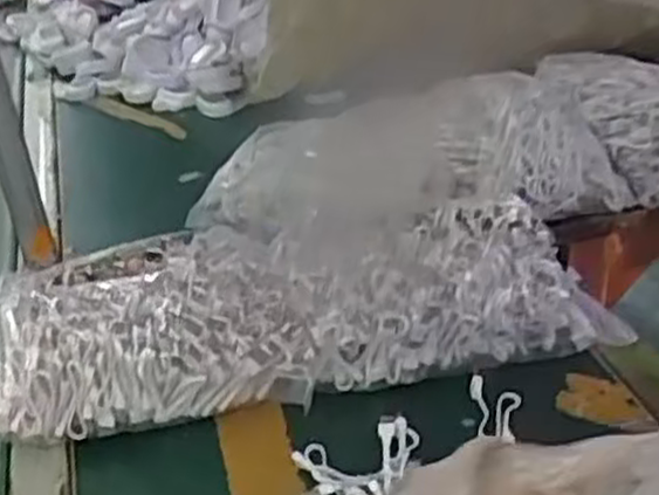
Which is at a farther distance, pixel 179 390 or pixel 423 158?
pixel 423 158

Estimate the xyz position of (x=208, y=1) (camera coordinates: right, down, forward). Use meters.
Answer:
(-0.163, -0.330, 1.256)

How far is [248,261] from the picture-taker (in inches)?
25.77

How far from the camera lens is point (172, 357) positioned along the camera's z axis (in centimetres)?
60.3

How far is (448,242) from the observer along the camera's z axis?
0.675 metres

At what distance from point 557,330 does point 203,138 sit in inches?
22.56

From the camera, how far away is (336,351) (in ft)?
2.085

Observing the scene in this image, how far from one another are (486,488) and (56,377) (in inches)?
14.36

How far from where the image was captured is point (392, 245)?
2.202 feet

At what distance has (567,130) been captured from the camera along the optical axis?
0.870 metres

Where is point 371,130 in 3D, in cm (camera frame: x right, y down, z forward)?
(3.8, -10.7, 85.0)

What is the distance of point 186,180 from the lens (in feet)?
3.285

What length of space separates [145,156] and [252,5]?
0.300 m

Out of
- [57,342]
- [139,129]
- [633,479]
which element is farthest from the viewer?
[139,129]

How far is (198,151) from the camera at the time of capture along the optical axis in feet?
3.574

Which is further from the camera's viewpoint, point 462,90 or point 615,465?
point 462,90

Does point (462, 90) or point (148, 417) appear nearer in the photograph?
point (148, 417)

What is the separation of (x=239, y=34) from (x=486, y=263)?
62.1 centimetres

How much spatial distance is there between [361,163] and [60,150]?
1.390ft

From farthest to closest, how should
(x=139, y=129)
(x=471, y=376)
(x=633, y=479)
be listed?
(x=139, y=129) > (x=471, y=376) > (x=633, y=479)

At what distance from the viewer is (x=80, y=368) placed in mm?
597

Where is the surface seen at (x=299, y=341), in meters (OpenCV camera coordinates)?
(-0.021, 0.064, 0.625)

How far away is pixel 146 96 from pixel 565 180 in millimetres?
610
